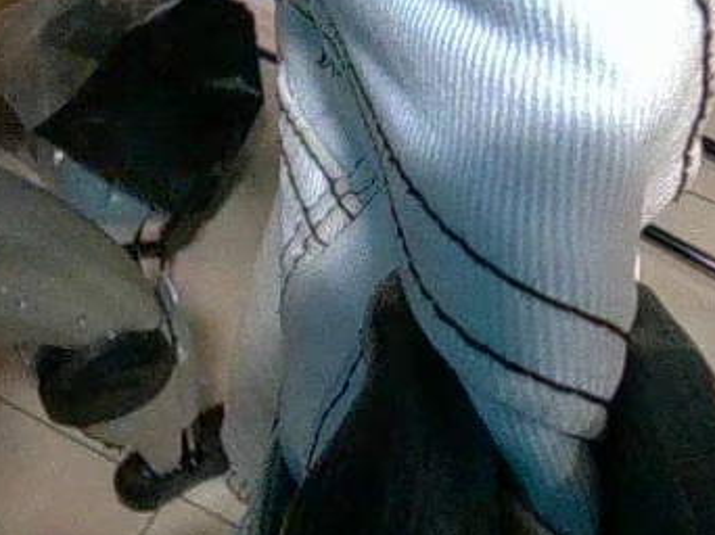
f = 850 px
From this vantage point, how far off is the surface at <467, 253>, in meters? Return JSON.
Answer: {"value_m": 0.061}
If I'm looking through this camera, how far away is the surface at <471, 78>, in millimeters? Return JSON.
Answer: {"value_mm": 59}
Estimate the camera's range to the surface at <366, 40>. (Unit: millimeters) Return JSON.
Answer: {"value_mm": 71}
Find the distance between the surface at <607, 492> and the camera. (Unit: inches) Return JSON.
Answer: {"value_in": 2.5}
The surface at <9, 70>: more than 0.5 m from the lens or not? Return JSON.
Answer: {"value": true}
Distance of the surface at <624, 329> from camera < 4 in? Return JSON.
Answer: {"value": true}
